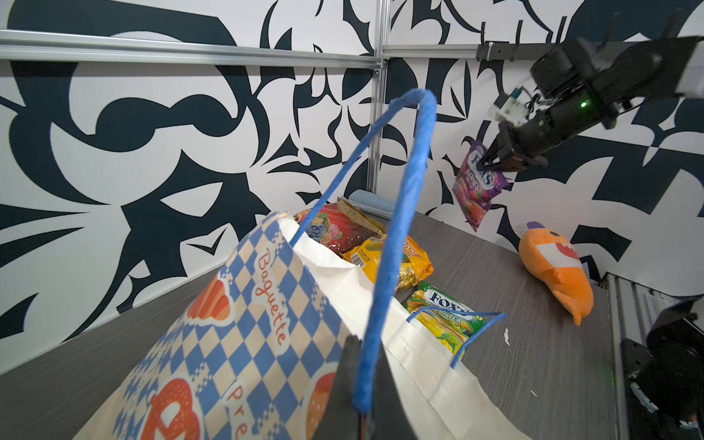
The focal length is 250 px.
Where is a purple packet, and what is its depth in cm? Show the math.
Pixel: (477, 186)
Opposite edges: (457, 173), (493, 197)
Apparent size = sqrt((493 - 457)^2 + (197 - 173)^2) = 43 px
Real size ≈ 9.3 cm
Distance = focal length * real size / apparent size = 250 * 9.3 / 43 = 54.1 cm
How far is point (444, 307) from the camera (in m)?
0.48
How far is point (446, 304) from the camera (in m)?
0.48
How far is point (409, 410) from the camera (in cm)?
24.8
